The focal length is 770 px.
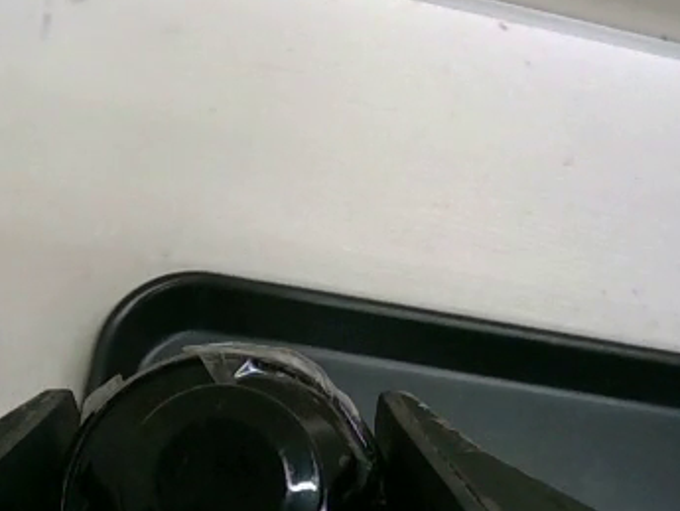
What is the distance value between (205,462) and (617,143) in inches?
13.22

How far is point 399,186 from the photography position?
1.174 feet

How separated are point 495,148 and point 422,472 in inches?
11.31

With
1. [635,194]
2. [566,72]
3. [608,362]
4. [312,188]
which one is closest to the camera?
[608,362]

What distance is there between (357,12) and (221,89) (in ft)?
0.28

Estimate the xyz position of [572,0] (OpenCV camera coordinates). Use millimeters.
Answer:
(124, -136, 444)

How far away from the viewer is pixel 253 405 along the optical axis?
0.375 ft

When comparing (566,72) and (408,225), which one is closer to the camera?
(408,225)

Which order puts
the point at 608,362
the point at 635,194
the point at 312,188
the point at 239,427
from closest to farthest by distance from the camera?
the point at 239,427, the point at 608,362, the point at 312,188, the point at 635,194

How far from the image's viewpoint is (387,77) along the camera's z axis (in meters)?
0.39

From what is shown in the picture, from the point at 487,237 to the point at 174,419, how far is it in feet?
0.85

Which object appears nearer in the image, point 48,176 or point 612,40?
point 48,176

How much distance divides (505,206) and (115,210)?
0.18 m

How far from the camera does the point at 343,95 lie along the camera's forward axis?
375 millimetres

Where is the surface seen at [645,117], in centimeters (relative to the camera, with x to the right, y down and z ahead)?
(15.0, -6.8, 40.8)

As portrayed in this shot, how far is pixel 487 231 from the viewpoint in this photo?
35.6 centimetres

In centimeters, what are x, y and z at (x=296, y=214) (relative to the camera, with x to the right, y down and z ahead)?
(-2.0, -1.8, 34.0)

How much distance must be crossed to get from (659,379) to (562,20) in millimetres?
205

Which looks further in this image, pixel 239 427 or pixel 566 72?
pixel 566 72

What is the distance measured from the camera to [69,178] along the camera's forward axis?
1.063 feet

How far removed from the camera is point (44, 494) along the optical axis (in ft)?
0.39

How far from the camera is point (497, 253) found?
0.35 meters

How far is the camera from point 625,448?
1.051 ft
